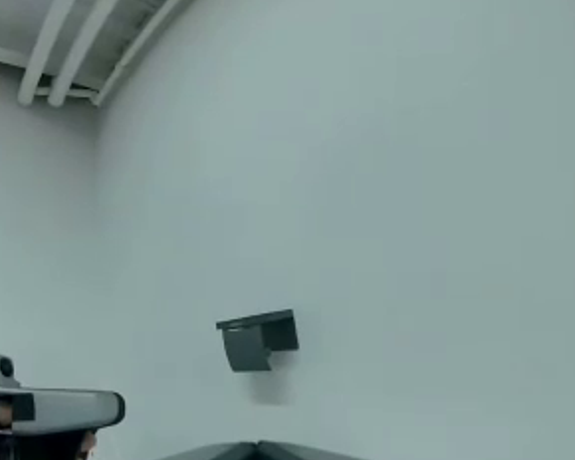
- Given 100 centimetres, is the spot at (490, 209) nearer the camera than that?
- Yes.
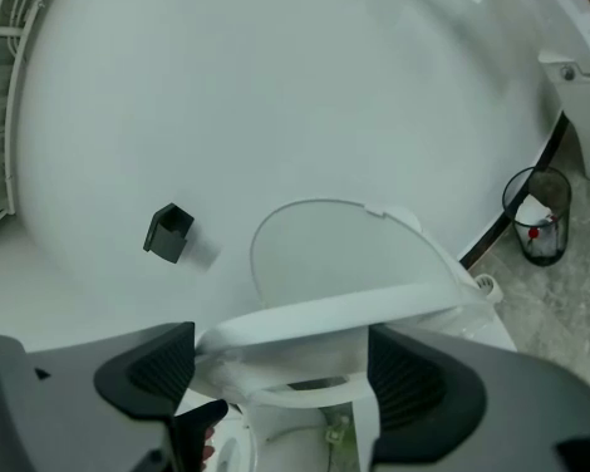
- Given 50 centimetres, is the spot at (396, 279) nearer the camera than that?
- Yes.
